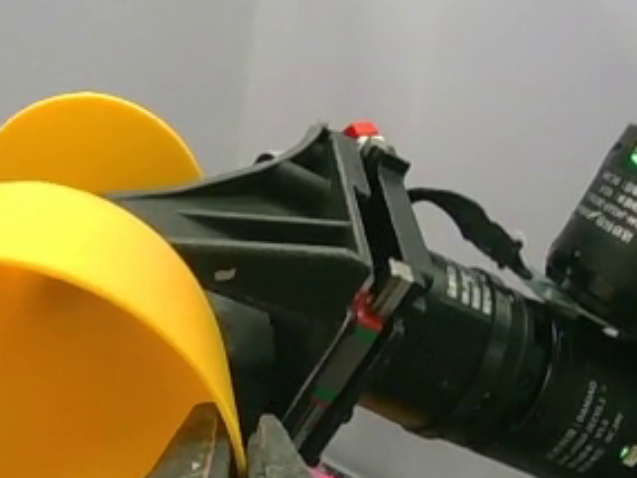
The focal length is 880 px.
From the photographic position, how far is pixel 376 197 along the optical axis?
28.5 centimetres

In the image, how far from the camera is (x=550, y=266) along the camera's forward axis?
0.979ft

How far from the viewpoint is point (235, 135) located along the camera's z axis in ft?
3.620

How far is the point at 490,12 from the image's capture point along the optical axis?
85.9cm

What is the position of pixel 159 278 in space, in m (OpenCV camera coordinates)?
(-0.026, 0.006, 0.143)

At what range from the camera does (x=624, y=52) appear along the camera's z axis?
79.6 centimetres

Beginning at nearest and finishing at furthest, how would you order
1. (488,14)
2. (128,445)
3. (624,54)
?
(128,445) → (624,54) → (488,14)

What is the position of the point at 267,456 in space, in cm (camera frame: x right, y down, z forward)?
(-0.7, 2.9, 11.6)

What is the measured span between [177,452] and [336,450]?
100.3 cm

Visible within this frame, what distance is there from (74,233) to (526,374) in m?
0.179

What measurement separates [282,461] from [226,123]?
99.5cm

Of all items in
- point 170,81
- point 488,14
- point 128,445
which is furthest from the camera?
point 170,81

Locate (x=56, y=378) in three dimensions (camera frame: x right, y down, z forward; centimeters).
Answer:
(-5.3, 2.8, 17.2)

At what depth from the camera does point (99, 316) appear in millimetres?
174

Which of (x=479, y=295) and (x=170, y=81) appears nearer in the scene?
(x=479, y=295)

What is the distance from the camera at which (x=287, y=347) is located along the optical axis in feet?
0.849

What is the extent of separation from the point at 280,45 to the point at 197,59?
9.6 centimetres

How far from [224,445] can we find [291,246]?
0.107m

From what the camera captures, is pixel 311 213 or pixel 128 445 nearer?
pixel 128 445

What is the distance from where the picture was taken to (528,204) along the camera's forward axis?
34.61 inches

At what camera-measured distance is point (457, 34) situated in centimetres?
88.6

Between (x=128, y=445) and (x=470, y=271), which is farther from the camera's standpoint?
(x=470, y=271)
